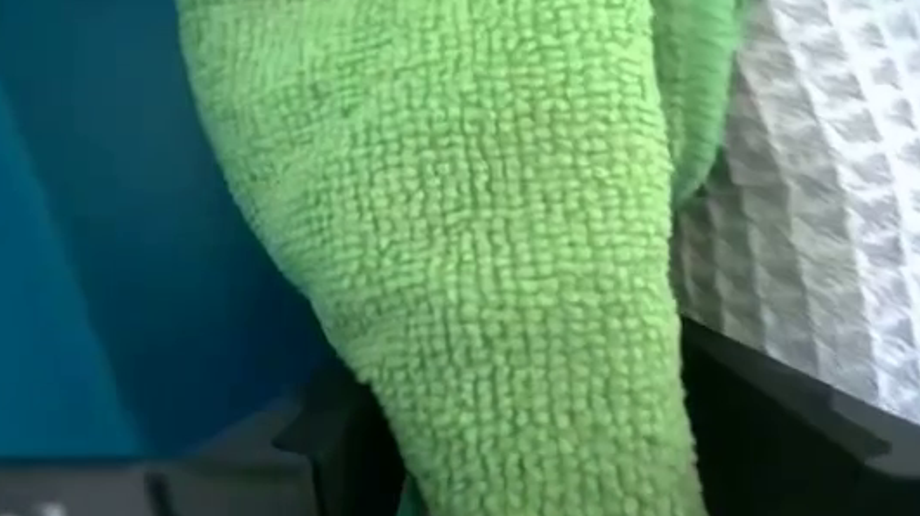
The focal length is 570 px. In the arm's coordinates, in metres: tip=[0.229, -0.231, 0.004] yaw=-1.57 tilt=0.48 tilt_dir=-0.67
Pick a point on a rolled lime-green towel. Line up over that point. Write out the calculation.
Rolled lime-green towel: at (494, 234)
Going straight down, the gripper lands at: (529, 348)
Offset right in the picture ≈ -0.019 m
Offset up in the picture ≈ 0.020 m
Picture right, in the arm's axes = (cos(yaw), sin(yaw)) = (cos(-1.57), sin(-1.57)) = (0.001, -1.000)
Picture up, in the arm's axes = (-sin(yaw), cos(yaw)) = (1.000, 0.001)
Move = offset right × picture right + offset up × picture up = -0.019 × (0.001, -1.000) + 0.020 × (1.000, 0.001) = (0.020, 0.019) m
Goal = tip + move = (0.229, -0.231) + (0.020, 0.019) = (0.249, -0.212) m
Distance to move = √(0.020² + 0.019²) = 0.028 m
Lined up before the move (within 0.02 m)? 0.028 ≥ 0.02, so no
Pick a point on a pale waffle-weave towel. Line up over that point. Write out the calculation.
Pale waffle-weave towel: at (860, 165)
Going straight down, the gripper lands at: (529, 348)
Offset right in the picture ≈ 0.049 m
Offset up in the picture ≈ 0.033 m
Picture right, in the arm's axes = (cos(yaw), sin(yaw)) = (cos(-1.57), sin(-1.57)) = (0.001, -1.000)
Picture up, in the arm's axes = (-sin(yaw), cos(yaw)) = (1.000, 0.001)
Move = offset right × picture right + offset up × picture up = 0.049 × (0.001, -1.000) + 0.033 × (1.000, 0.001) = (0.033, -0.049) m
Goal = tip + move = (0.229, -0.231) + (0.033, -0.049) = (0.262, -0.280) m
Distance to move = √(0.033² + (-0.049)²) = 0.059 m
Lined up before the move (within 0.02 m)? 0.059 ≥ 0.02, so no
